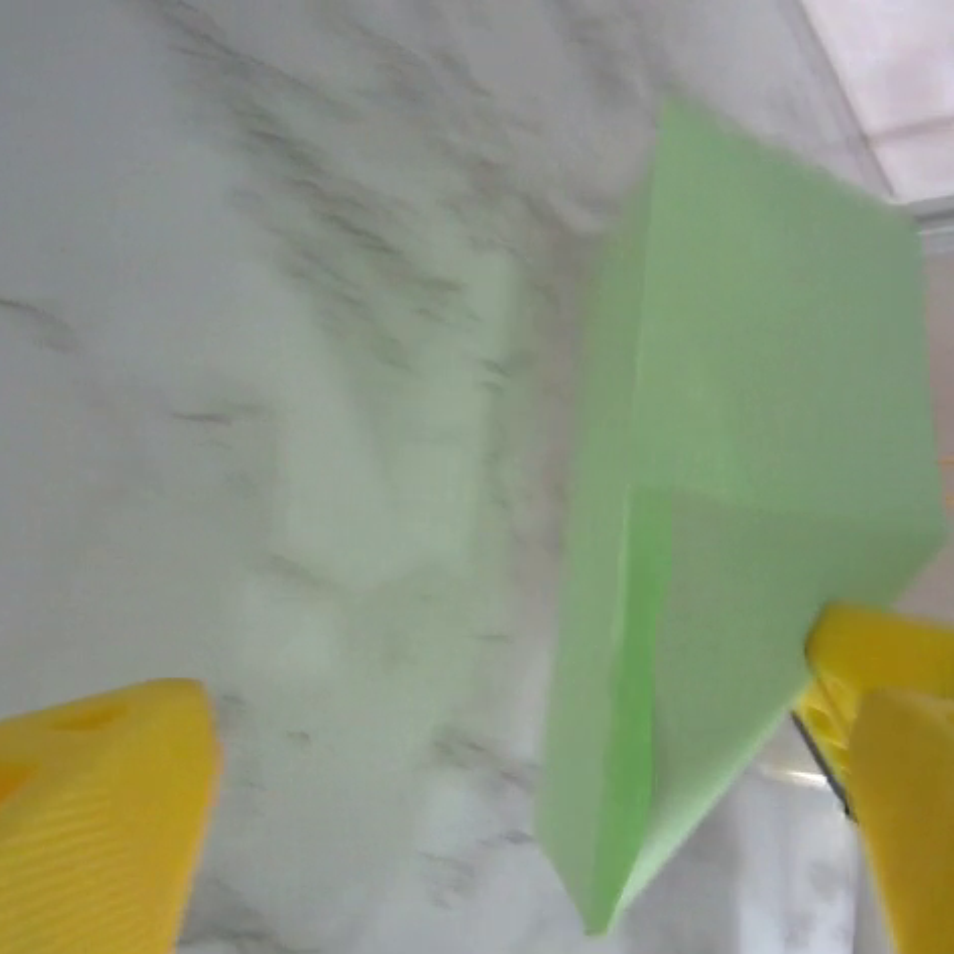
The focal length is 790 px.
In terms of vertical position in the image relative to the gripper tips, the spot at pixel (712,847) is further down.
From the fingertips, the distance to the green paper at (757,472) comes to 11.5 cm.
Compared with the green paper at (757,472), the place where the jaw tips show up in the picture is lower.
